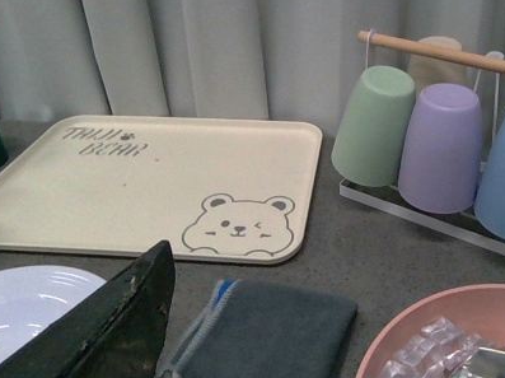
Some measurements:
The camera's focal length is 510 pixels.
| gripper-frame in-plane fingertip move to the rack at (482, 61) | right by 144 mm, then down by 115 mm |
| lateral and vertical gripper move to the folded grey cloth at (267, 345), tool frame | left by 57 mm, then down by 267 mm |
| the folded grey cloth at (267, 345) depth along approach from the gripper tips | 186 mm |
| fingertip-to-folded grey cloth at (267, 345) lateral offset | left by 57 mm |
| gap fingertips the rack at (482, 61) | 443 mm |
